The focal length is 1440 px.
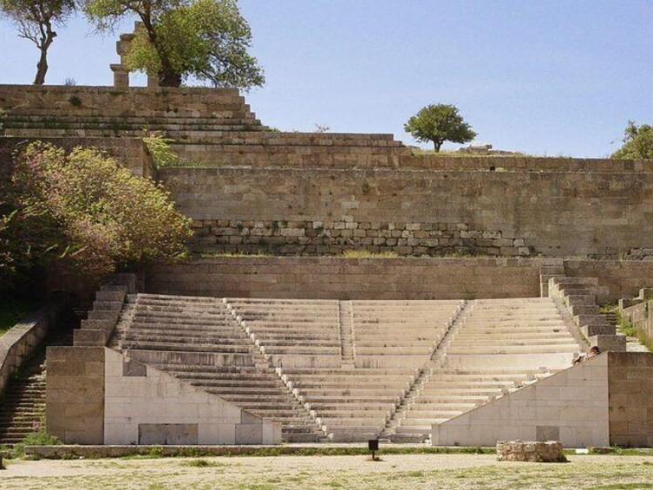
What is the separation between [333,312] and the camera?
30.8 metres

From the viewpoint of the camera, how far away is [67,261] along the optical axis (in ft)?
98.6

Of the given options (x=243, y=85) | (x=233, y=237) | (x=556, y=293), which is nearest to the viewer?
(x=556, y=293)

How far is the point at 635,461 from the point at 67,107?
2463cm

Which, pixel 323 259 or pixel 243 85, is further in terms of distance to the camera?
pixel 243 85

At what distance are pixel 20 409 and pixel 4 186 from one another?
671cm

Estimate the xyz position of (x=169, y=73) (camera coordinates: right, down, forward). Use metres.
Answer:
(-4.93, -5.39, 45.25)

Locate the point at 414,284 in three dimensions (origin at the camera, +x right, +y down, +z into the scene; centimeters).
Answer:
(200, 91, 3294)

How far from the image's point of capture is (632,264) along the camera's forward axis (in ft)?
107

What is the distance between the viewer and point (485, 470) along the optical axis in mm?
19779

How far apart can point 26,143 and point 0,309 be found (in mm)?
4550

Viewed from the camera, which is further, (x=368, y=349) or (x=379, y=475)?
(x=368, y=349)

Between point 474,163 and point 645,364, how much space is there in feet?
50.8

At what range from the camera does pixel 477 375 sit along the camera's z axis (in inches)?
1069

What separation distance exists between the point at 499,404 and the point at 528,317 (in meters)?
5.04

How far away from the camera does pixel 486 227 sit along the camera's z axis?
3725 centimetres

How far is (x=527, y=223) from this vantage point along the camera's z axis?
37.2 m

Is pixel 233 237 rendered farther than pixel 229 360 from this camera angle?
Yes

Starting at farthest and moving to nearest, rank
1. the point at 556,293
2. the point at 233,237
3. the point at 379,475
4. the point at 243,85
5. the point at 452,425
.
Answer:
the point at 243,85 → the point at 233,237 → the point at 556,293 → the point at 452,425 → the point at 379,475

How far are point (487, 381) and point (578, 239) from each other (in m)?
11.2

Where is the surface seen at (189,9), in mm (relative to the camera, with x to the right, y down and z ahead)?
(-4374, -7530, 46035)

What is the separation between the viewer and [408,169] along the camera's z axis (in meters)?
39.9

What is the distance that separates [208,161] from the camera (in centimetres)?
4050
